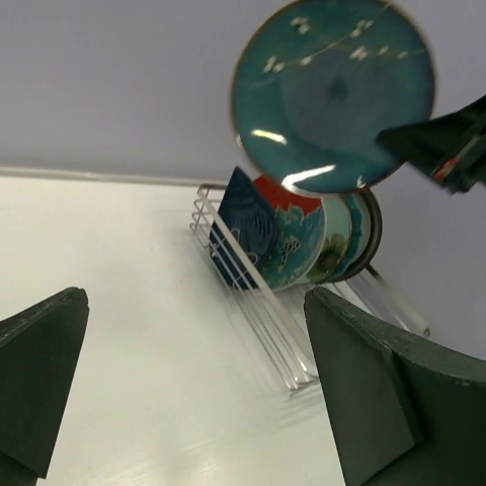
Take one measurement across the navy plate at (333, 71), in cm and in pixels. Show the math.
Physical size ≈ 20.3 cm
Edges: (232, 97), (433, 97)
Size in the image = 433 − 232 = 201 px
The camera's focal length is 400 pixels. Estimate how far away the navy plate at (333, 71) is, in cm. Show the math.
Distance from the camera = focal length × physical size ÷ size in the image = 400 × 20.3 ÷ 201 = 40.4 cm
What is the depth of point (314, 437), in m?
0.56
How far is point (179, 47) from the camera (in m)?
0.71
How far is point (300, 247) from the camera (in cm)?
65.2
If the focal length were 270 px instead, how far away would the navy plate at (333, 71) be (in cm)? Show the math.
Distance from the camera = focal length × physical size ÷ size in the image = 270 × 20.3 ÷ 201 = 27.3 cm
